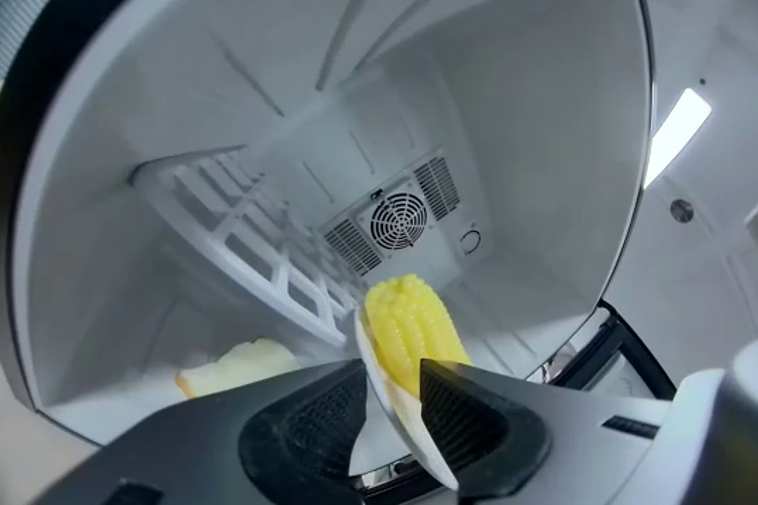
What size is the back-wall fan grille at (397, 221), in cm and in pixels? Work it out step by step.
Physical size ~ 8.0 cm
Endpoints: (384, 249), (411, 195)
Apparent size = sqrt((411 - 384)**2 + (249 - 195)**2) = 60 px
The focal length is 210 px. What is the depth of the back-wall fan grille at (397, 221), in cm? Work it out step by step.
Distance = focal length * physical size / apparent size = 210 * 8.0 / 60 = 28.0 cm
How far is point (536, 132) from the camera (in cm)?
15.7
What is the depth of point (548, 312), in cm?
25.7
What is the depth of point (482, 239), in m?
0.354
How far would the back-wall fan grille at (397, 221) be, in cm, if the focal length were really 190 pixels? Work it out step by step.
Distance = focal length * physical size / apparent size = 190 * 8.0 / 60 = 25.3 cm
